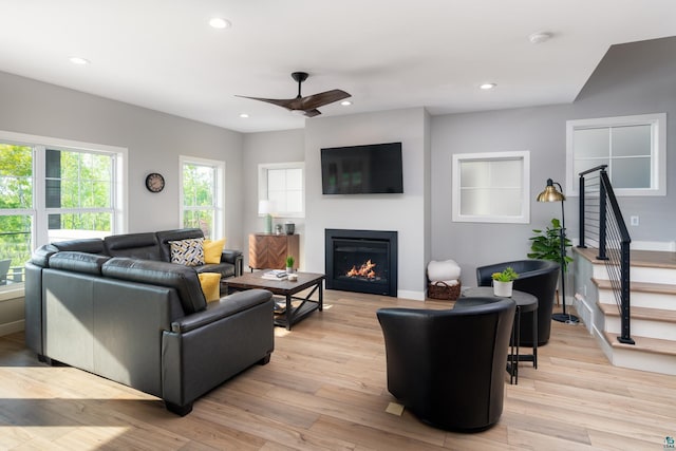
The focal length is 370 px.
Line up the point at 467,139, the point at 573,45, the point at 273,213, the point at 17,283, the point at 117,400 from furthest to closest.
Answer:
the point at 273,213
the point at 467,139
the point at 17,283
the point at 573,45
the point at 117,400

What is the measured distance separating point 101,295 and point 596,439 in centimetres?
324

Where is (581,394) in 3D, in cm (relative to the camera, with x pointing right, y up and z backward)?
(170, -118, -261)

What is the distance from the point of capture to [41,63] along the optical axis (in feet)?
11.6

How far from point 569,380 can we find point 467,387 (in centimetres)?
128

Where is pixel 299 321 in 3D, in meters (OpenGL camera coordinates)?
(-0.43, -1.07, -4.15)

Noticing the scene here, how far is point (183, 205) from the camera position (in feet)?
19.3

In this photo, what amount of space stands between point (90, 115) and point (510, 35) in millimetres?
4629

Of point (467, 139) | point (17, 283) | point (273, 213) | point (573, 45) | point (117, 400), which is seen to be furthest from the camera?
point (273, 213)

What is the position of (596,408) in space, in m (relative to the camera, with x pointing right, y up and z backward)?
(1.68, -1.19, -2.43)

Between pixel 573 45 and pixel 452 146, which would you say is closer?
pixel 573 45

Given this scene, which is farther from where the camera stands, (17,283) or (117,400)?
(17,283)

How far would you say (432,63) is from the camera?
350 centimetres

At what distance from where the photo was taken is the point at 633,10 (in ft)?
8.18

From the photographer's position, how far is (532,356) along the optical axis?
302cm

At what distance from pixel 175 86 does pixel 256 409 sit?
353cm

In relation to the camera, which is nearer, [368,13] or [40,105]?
[368,13]

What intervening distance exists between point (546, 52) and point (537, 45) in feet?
0.66

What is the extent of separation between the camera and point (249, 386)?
108 inches

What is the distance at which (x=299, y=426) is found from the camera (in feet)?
7.41

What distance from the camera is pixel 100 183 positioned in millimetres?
4840

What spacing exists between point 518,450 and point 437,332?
2.46 feet

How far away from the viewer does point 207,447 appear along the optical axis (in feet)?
6.73
